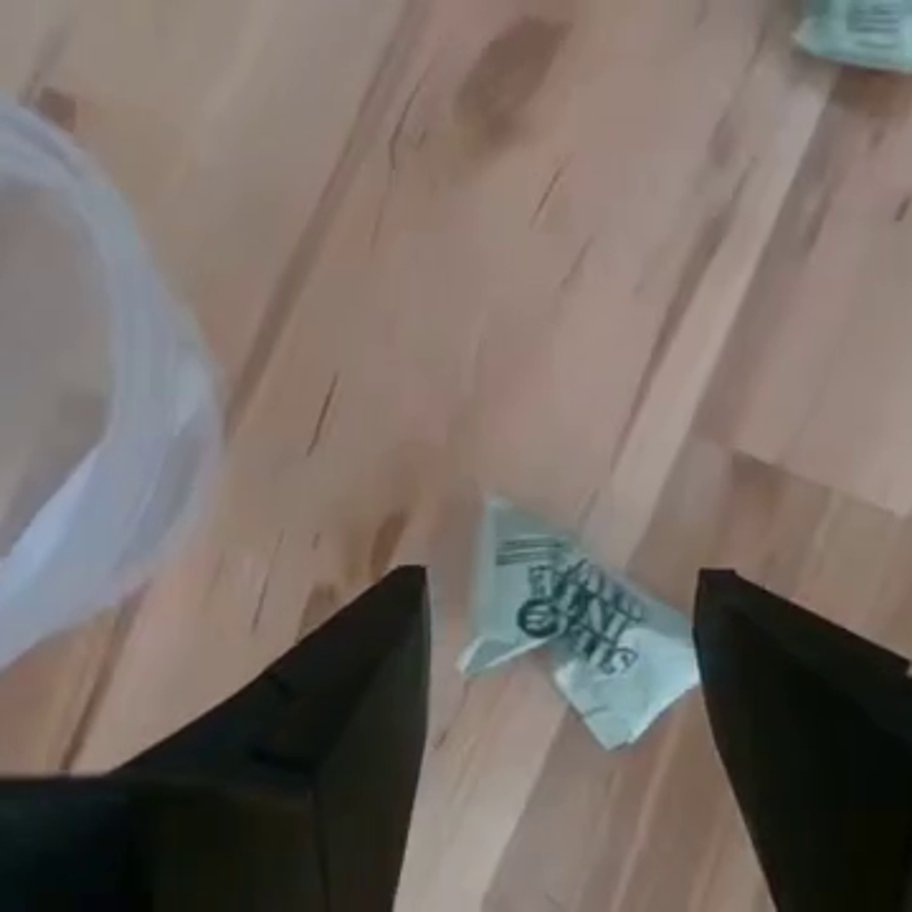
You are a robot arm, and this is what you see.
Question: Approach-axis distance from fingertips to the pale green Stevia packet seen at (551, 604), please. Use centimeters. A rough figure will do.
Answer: About 4 centimeters.

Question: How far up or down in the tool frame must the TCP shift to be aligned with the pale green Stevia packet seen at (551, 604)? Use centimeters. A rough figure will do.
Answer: 3 centimeters down.

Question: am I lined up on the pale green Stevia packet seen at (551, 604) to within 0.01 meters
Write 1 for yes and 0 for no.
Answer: 0

